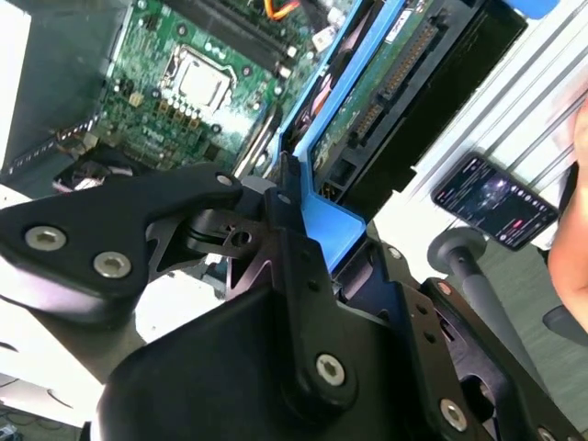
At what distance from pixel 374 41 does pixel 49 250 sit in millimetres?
129

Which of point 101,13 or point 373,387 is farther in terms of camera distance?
point 101,13

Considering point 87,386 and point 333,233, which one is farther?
point 333,233

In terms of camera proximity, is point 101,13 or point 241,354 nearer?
point 241,354

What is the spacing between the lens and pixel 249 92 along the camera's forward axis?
0.40m

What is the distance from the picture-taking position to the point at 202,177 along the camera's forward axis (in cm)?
10.4

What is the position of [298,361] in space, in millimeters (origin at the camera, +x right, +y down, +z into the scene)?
(1, 25, 63)

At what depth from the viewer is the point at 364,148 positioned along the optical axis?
12.5 centimetres

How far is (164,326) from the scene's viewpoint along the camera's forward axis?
63.5cm

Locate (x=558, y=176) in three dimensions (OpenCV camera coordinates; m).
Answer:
(0.335, -0.052, 0.454)

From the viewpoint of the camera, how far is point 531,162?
446mm

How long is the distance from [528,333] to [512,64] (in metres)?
1.90

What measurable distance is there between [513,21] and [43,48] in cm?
31.1

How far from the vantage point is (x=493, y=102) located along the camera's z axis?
0.41m

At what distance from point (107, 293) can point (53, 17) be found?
0.965 ft

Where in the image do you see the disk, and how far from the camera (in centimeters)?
(386,83), 11.7 centimeters

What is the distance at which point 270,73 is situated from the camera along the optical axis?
385 millimetres

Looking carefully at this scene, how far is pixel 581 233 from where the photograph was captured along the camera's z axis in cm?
49.7
